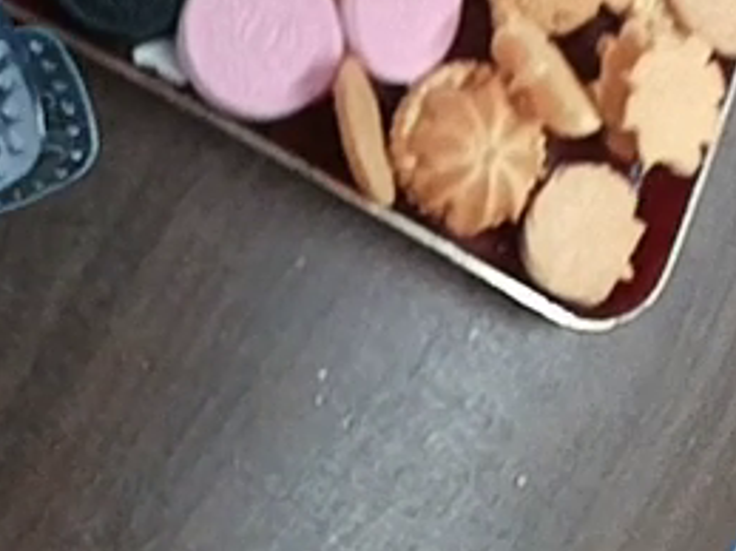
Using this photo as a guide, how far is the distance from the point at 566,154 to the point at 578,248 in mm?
31

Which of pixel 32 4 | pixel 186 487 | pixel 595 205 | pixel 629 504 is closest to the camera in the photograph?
pixel 32 4

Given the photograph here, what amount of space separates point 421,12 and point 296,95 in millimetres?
48

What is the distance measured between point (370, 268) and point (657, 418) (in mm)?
114

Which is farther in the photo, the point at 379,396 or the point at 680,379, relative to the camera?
the point at 680,379

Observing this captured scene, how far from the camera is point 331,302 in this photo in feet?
0.908

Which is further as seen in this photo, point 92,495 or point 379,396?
point 379,396

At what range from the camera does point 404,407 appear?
0.929 ft

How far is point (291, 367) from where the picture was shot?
27.3 centimetres

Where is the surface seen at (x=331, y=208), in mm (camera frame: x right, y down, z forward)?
(-11, -19, 277)

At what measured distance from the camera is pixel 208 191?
26.6 cm

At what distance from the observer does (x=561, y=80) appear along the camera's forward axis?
0.889 feet

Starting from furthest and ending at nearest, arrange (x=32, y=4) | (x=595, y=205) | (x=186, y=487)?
(x=595, y=205) → (x=186, y=487) → (x=32, y=4)

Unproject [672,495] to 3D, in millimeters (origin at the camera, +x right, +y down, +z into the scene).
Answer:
(106, 75, 314)

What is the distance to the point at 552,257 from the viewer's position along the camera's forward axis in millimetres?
281

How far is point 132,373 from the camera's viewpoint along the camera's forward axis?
0.258m

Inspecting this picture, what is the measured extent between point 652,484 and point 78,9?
0.235 m

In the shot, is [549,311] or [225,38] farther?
[549,311]

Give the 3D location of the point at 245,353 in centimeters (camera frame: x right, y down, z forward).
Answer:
(-3.4, 2.2, 26.9)

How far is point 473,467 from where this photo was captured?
290 mm

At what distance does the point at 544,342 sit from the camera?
29.8cm

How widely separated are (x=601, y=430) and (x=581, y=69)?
115 mm

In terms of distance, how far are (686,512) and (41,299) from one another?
8.82 inches
